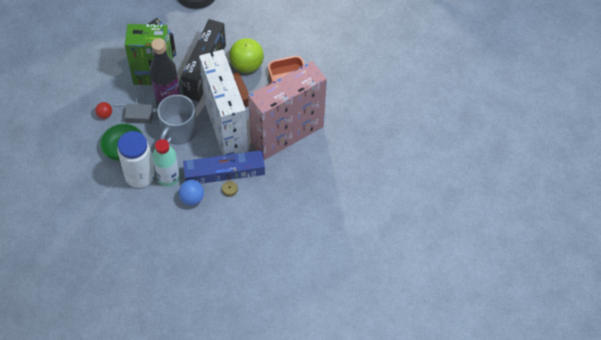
Between the spot at 584,251 and the box at pixel 225,167, the distance is 2.7 feet.
The z-distance from the camera to the gear at pixel 229,188 is 7.7 feet.
Straight-line distance, the gear at pixel 229,188 to the spot at 295,134: 0.6 feet.
The box at pixel 225,167 has a depth from the camera of 7.7 feet.
distance from the spot at 235,122 to the spot at 269,155 is roughly 0.5 feet
